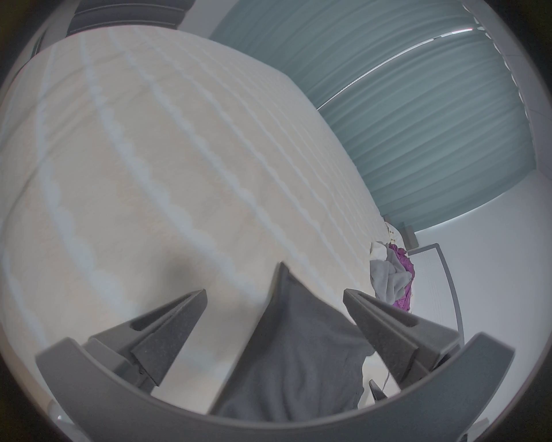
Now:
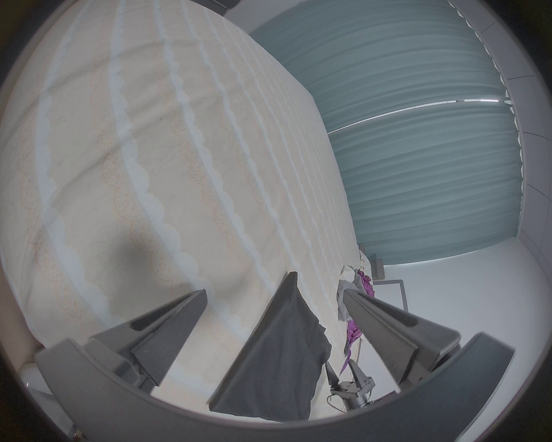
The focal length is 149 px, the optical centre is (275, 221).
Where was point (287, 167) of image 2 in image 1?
[262, 139]
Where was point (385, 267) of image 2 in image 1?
[416, 233]
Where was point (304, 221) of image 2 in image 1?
[303, 198]
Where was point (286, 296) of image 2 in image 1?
[287, 306]
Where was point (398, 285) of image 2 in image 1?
[434, 250]
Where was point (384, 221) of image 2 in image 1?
[403, 184]
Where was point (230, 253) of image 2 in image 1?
[173, 261]
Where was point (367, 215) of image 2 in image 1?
[385, 183]
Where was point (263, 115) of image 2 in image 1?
[216, 92]
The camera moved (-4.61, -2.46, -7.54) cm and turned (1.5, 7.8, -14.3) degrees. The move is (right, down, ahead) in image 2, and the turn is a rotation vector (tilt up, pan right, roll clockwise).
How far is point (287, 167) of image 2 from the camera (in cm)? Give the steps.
Same point in image 1: (262, 139)
Lens distortion: too large to triangulate
Estimated depth ≈ 31.7 cm
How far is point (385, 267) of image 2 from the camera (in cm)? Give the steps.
Same point in image 1: (416, 233)
Lens distortion: too large to triangulate
Estimated depth ≈ 160.6 cm
